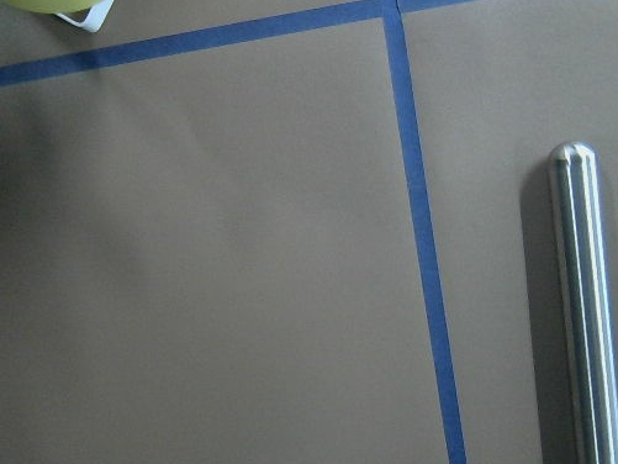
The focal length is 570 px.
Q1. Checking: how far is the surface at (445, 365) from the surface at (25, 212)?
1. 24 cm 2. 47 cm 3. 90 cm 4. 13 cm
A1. 1

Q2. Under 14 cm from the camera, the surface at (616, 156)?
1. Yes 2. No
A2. 2

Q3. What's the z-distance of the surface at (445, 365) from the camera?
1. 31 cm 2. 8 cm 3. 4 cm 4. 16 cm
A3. 1

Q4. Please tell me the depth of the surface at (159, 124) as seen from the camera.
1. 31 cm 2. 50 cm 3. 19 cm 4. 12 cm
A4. 1

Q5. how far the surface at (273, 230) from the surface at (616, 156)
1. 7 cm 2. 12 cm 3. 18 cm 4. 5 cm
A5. 3

